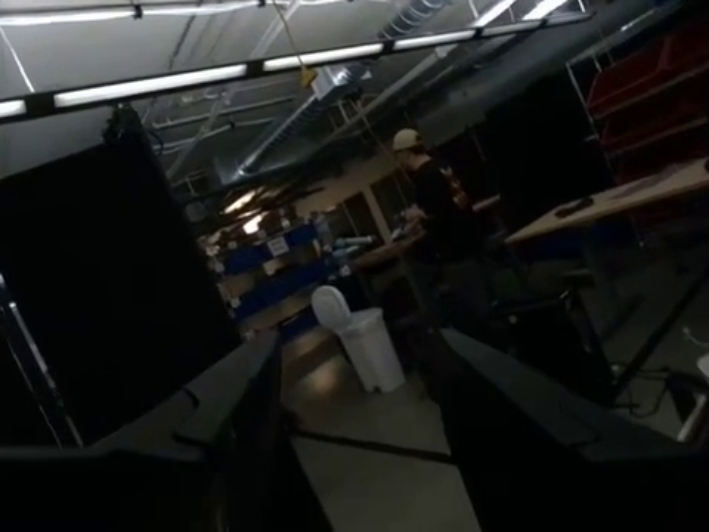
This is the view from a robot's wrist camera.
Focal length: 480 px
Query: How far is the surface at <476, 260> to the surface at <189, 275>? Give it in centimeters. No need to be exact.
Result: They're about 263 centimeters apart.
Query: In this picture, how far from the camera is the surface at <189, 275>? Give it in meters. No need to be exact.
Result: Maybe 1.37 meters.
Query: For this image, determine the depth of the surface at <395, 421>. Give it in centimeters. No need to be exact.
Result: It's roughly 304 centimeters from the lens.
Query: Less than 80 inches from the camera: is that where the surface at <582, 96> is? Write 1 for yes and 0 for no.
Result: 0
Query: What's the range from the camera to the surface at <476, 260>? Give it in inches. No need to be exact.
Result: About 142 inches.
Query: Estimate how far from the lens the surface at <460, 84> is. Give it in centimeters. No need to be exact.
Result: I'd say 491 centimeters.
